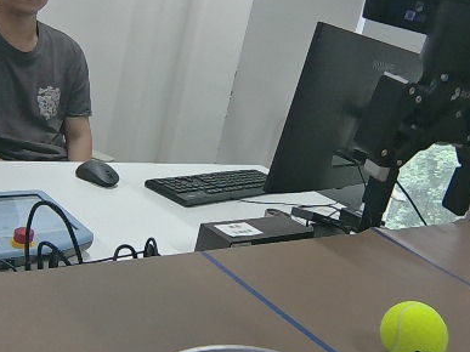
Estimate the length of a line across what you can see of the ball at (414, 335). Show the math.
Real size: about 6.7 cm
Endpoints: (380, 335), (447, 335)
Size in the image = 447 - 380 = 67 px
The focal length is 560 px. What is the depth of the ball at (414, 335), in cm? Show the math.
Depth = focal length * real size / size in the image = 560 * 6.7 / 67 = 56.0 cm
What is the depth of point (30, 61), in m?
1.60
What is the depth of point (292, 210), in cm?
125.4
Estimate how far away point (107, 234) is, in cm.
100.6
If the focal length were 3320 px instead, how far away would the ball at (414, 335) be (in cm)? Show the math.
Depth = focal length * real size / size in the image = 3320 * 6.7 / 67 = 332.0 cm
